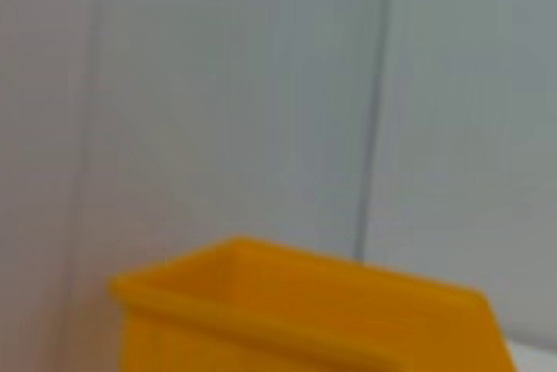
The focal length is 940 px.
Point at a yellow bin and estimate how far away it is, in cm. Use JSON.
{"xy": [238, 320], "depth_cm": 50.6}
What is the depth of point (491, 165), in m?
0.87
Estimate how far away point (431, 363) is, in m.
0.59
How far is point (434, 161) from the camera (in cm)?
89.8
